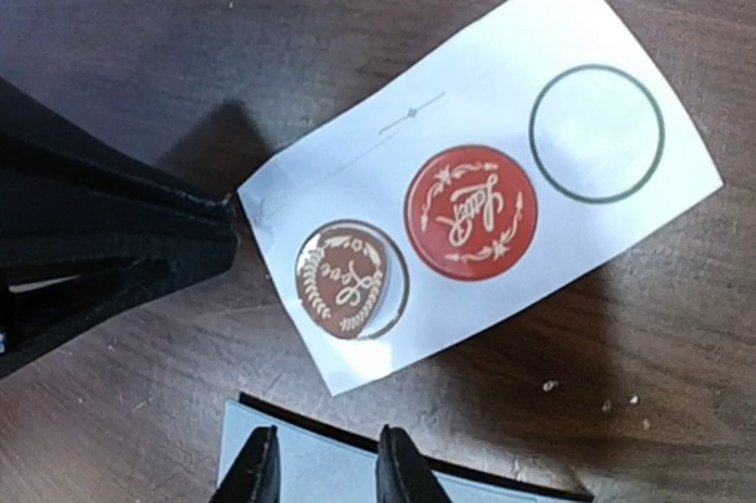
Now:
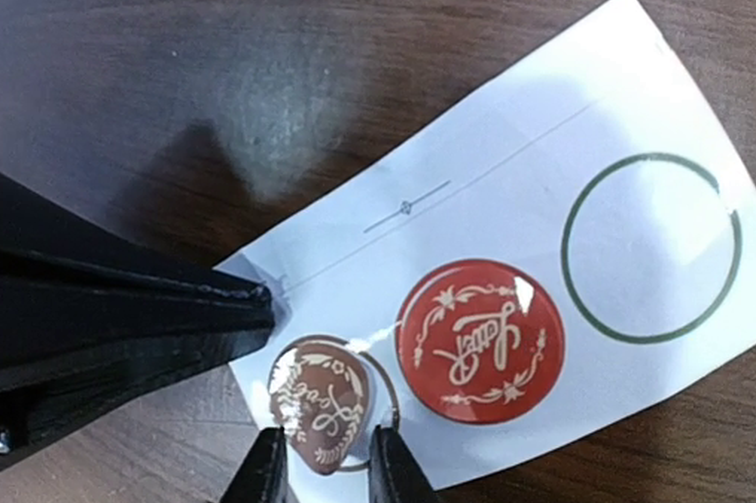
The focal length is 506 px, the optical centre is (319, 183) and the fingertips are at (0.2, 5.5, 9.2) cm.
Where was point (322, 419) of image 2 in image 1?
[345, 293]
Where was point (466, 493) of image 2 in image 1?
[473, 347]
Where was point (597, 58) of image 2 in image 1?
[556, 1]
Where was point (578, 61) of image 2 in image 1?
[542, 3]
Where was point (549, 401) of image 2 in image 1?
[530, 255]
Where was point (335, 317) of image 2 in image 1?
[354, 203]
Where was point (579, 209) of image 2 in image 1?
[540, 104]
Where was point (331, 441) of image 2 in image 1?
[354, 309]
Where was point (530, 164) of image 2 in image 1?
[504, 75]
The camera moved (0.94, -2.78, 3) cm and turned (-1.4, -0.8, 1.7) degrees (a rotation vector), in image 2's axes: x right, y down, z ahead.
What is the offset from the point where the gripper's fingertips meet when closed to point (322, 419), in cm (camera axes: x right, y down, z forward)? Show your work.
Same point in image 1: (345, 293)
Lens distortion: too large to triangulate
Estimated depth ≈ 10.3 cm
Right of the camera ≈ 0.1 cm
Down from the camera ≈ 5.2 cm
Offset = (right, down, depth) − fingertips = (0.1, 5.2, 10.3) − (0.2, 5.5, 9.2) = (-0.1, -0.3, 1.1) cm
Between the fingers? maybe
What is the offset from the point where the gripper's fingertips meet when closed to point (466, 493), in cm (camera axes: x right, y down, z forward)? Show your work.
Same point in image 1: (473, 347)
Lens distortion: too large to triangulate
Estimated depth ≈ 8.8 cm
Right of the camera ≈ 3.1 cm
Down from the camera ≈ 6.4 cm
Offset = (right, down, depth) − fingertips = (3.1, 6.4, 8.8) − (0.2, 5.5, 9.2) = (2.9, 0.9, -0.4) cm
Between the fingers? maybe
